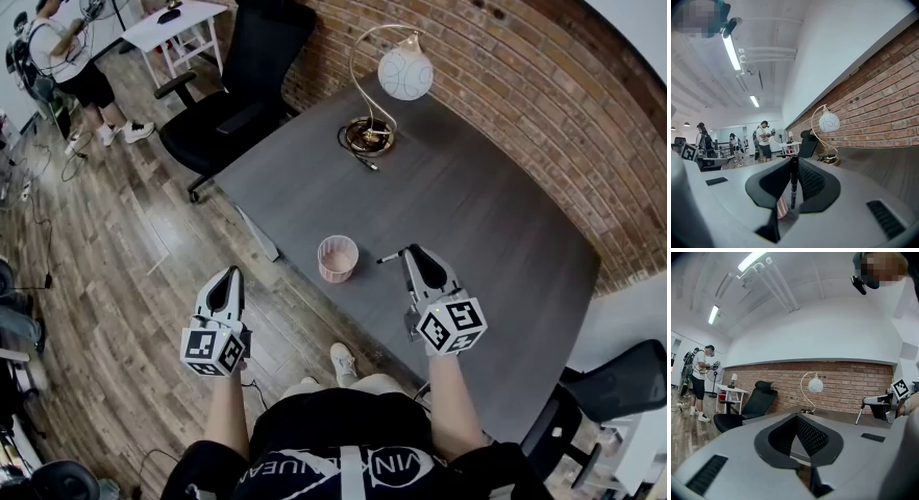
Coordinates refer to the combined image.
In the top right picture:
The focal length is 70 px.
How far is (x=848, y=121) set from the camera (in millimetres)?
655

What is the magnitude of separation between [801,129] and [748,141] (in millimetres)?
3953

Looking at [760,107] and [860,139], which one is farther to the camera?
[760,107]

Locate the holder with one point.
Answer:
(782, 206)

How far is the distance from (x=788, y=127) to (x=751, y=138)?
2582 millimetres

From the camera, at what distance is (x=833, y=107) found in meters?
0.839

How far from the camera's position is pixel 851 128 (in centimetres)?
63.3

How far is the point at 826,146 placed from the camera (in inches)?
41.33

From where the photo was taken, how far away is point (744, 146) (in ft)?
14.066

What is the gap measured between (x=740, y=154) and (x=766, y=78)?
13.242 feet

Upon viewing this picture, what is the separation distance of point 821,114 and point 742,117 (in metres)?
5.219

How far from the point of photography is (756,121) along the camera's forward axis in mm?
4609

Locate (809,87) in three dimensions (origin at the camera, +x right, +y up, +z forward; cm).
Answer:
(23.2, 57.8, 106.9)

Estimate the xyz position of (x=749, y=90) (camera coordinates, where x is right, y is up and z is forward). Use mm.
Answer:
(-1752, 1257, 2395)

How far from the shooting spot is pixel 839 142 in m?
0.798

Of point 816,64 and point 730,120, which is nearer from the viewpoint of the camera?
point 816,64

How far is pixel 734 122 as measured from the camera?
166.74 inches

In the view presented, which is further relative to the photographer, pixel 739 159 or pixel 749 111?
pixel 749 111

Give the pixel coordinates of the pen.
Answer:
(793, 187)
